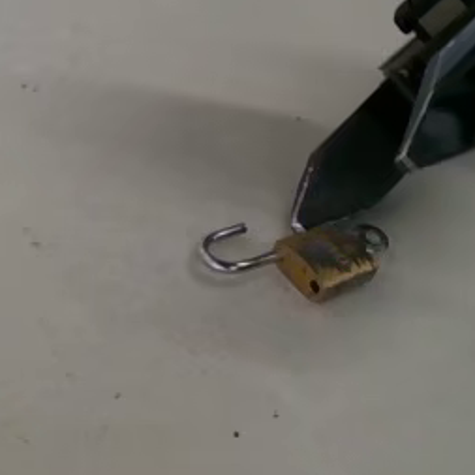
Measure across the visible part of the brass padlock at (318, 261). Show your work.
Actual span ≈ 5.3 cm
Endpoints: (205, 264), (380, 260)
Span in the image = √((380 - 205)² + (264 - 260)²) = 175 px
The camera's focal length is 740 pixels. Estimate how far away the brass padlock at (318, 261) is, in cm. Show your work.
Distance = focal length × actual span / span in the image = 740 × 5.3 / 175 = 22.4 cm
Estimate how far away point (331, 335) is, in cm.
19.7
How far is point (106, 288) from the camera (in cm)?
19.8
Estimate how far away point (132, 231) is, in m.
0.21
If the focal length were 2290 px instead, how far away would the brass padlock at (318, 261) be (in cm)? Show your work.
Distance = focal length × actual span / span in the image = 2290 × 5.3 / 175 = 69.4 cm
